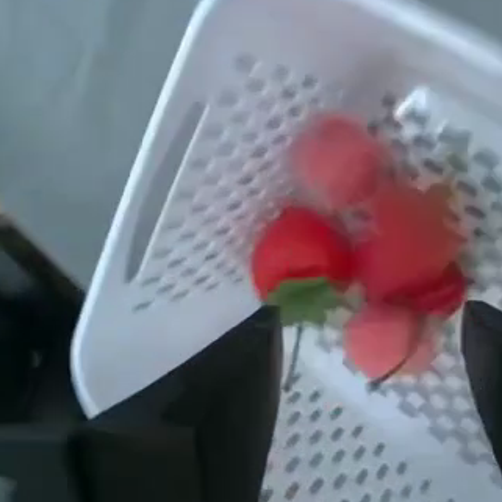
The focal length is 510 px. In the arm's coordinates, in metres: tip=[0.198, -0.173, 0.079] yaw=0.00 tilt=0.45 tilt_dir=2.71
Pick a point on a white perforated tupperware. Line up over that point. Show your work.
White perforated tupperware: at (474, 249)
Going straight down, the gripper lands at: (434, 262)
Offset right in the image ≈ 0.011 m
Offset up in the image ≈ 0.001 m
Image right, in the arm's axes = (cos(yaw), sin(yaw)) = (cos(0.00), sin(0.00)) = (1.000, 0.000)
Image up, in the arm's axes = (-sin(yaw), cos(yaw)) = (0.000, 1.000)
Move = offset right × image right + offset up × image up = 0.011 × (1.000, 0.000) + 0.001 × (0.000, 1.000) = (0.011, 0.001) m
Target = tip + move = (0.198, -0.173) + (0.011, 0.001) = (0.209, -0.172) m
Length of the move = √(0.011² + 0.001²) = 0.011 m
Lined up before moving (within 0.02 m)? 0.011 < 0.02, so yes
